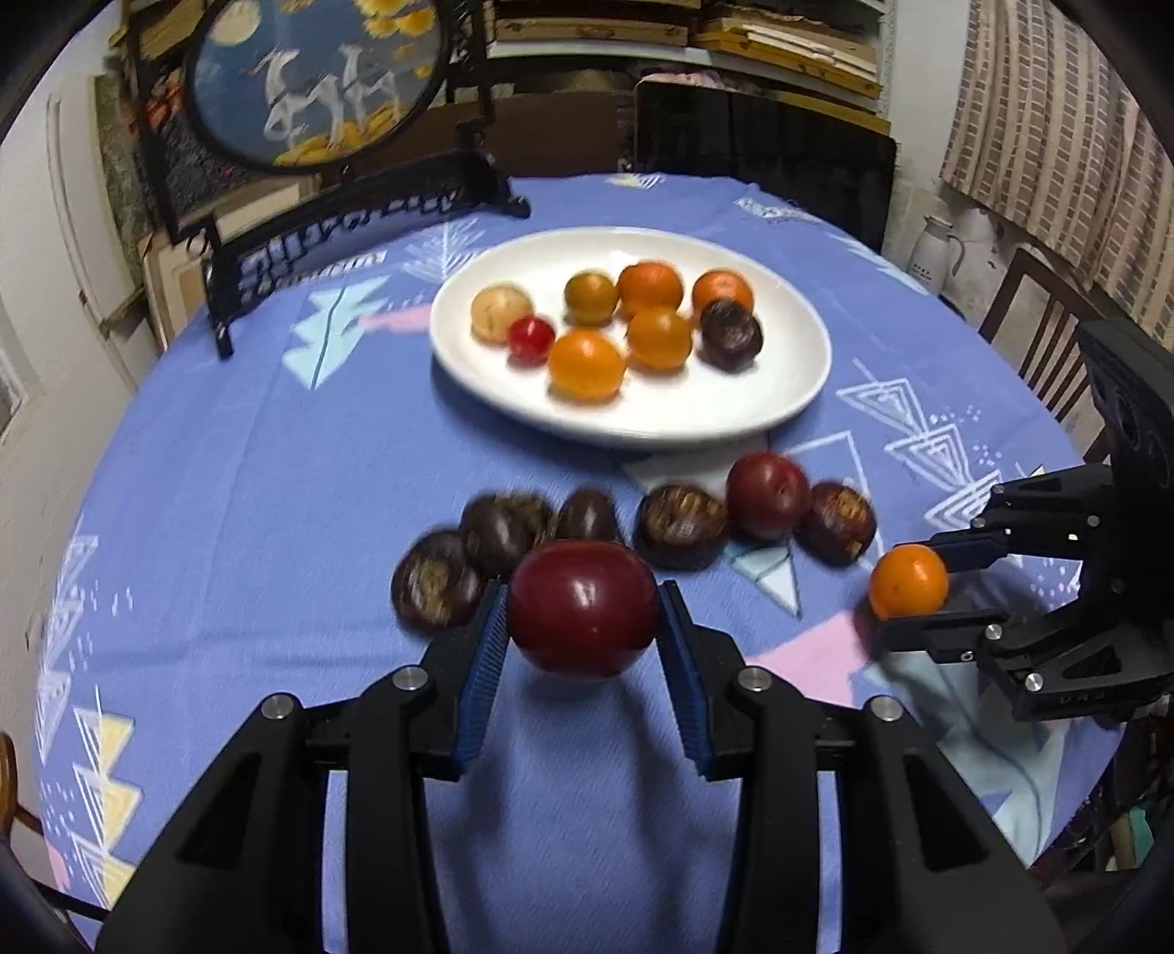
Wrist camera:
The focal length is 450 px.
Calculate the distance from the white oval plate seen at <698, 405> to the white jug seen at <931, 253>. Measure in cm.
140.7
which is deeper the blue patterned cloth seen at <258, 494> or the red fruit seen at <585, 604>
blue patterned cloth
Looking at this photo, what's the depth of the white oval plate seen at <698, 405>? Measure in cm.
23.9
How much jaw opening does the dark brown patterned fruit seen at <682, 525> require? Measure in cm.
3.8
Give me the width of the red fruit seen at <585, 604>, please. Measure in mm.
37
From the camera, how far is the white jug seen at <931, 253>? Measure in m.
0.943
